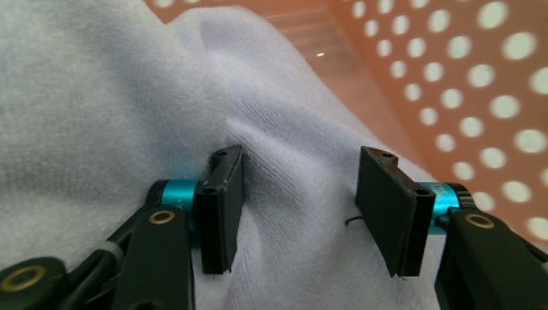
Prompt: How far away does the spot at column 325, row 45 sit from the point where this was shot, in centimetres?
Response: 18.2 cm

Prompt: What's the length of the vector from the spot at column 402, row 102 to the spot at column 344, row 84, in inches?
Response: 1.4 in

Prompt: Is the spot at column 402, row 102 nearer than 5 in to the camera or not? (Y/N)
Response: N

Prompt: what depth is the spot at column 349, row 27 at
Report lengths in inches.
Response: 7.2 in

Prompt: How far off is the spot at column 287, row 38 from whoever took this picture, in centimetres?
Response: 18.0 cm

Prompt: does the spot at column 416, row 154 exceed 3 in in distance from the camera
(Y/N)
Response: Y

